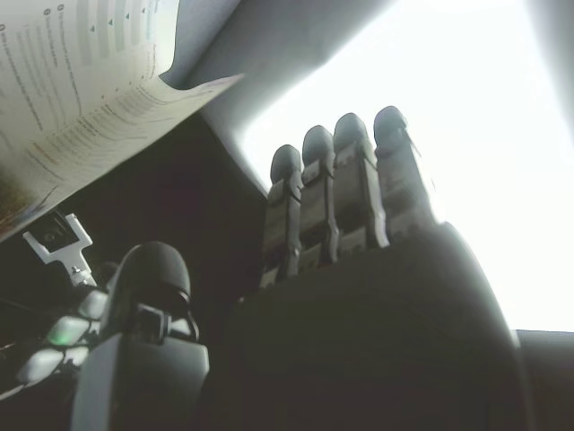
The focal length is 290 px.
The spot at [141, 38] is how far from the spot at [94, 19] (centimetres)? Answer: ~6.5 cm
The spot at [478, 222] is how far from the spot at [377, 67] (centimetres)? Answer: ~29.8 cm
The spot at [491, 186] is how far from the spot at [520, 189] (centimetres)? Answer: ~3.7 cm
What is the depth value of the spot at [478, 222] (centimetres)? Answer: ~49.5 cm
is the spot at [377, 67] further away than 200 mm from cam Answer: yep
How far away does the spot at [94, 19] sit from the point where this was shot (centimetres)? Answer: ~23.0 cm
